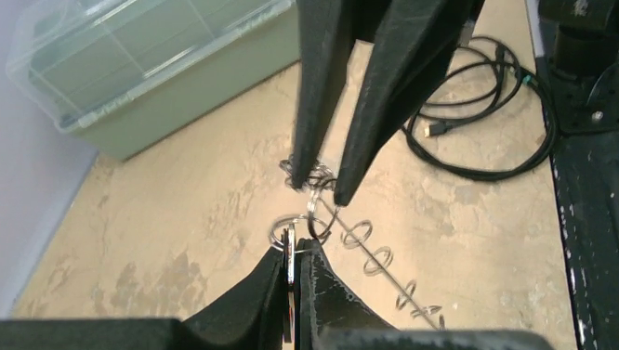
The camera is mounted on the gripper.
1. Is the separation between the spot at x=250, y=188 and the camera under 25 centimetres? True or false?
false
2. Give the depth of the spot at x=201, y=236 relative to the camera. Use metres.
0.532 metres.
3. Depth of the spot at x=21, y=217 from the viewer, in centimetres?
The spot at x=21, y=217 sits about 63.4 centimetres away.
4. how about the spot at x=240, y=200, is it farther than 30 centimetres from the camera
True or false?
true
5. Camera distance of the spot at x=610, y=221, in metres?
Somewhere near 0.361 metres.
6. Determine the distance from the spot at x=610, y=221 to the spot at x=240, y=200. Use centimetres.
Approximately 41.6 centimetres.
